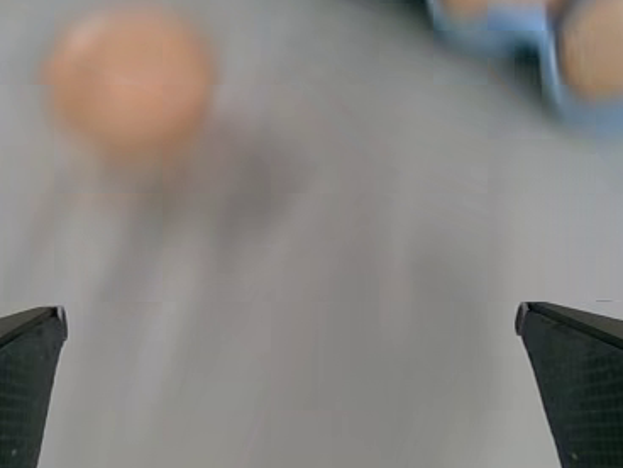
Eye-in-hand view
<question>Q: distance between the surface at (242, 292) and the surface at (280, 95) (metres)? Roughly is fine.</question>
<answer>Roughly 0.07 m.</answer>
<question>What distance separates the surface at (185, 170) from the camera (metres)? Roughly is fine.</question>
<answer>About 0.19 m from the camera.</answer>
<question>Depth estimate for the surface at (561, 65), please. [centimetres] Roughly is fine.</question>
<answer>19 cm or so.</answer>
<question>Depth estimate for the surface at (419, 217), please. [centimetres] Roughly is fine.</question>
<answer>That's 19 cm.</answer>
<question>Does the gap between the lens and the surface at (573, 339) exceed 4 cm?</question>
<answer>Yes.</answer>
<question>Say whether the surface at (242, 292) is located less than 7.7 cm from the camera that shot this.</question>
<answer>No.</answer>
